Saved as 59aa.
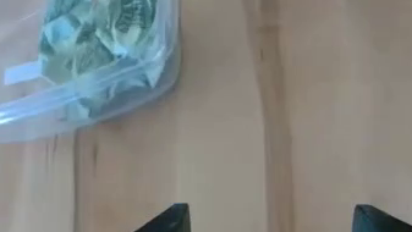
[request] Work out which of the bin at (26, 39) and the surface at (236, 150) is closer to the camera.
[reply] the surface at (236, 150)
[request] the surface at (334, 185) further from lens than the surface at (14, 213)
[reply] no
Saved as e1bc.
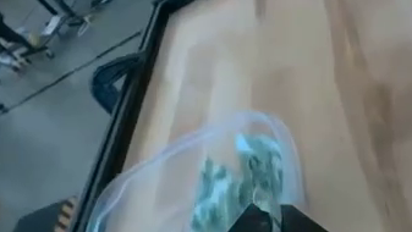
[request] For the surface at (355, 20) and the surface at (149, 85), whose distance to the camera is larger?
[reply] the surface at (149, 85)
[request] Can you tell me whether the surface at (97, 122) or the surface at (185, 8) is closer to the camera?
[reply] the surface at (185, 8)
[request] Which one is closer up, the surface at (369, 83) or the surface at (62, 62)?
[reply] the surface at (369, 83)
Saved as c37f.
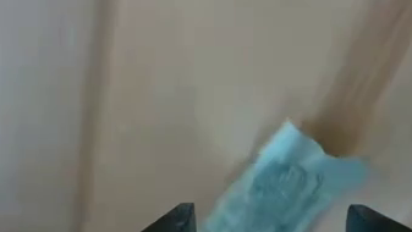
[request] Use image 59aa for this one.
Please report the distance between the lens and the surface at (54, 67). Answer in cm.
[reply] approx. 22.4 cm
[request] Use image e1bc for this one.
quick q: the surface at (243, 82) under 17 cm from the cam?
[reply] no
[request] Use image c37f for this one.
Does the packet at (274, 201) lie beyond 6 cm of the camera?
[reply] yes
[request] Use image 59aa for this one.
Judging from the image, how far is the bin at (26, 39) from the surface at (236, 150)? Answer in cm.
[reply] approx. 15.3 cm
